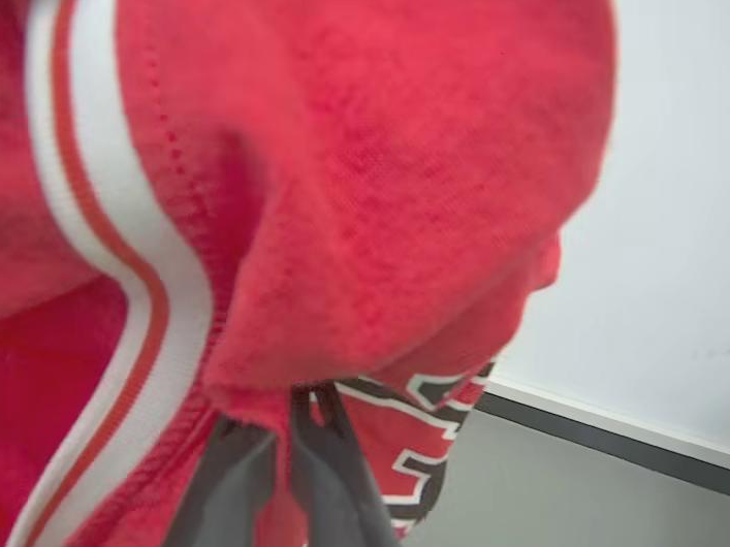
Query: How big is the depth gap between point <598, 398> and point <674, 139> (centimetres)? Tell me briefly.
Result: Roughly 15.2 cm.
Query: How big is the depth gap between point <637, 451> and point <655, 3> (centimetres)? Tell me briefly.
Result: Roughly 16.9 cm.
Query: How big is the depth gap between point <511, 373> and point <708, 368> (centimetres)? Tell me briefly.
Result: Roughly 12.9 cm.
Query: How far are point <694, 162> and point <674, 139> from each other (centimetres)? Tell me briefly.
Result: It's about 3.1 cm.
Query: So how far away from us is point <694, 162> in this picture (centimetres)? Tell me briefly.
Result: It's 58.3 cm away.
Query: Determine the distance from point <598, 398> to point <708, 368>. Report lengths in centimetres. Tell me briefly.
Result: About 13.6 cm, straight-line.
